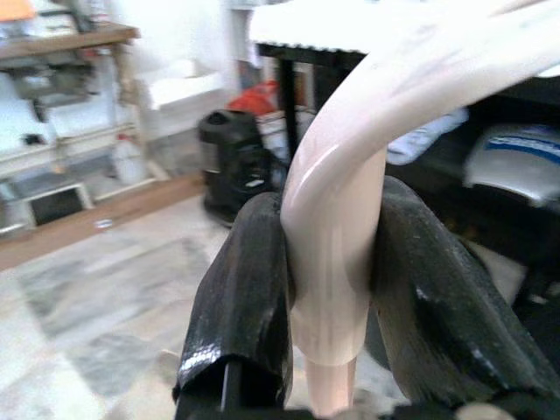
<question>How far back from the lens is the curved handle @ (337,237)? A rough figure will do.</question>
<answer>Approx. 7 centimeters.</answer>
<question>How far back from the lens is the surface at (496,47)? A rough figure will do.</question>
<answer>Approx. 7 centimeters.</answer>
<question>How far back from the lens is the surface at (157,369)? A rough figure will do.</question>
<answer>Approx. 90 centimeters.</answer>
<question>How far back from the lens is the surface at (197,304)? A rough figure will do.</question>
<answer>Approx. 6 centimeters.</answer>
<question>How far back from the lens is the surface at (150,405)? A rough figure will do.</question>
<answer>Approx. 83 centimeters.</answer>
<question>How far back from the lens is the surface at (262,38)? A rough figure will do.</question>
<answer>Approx. 118 centimeters.</answer>
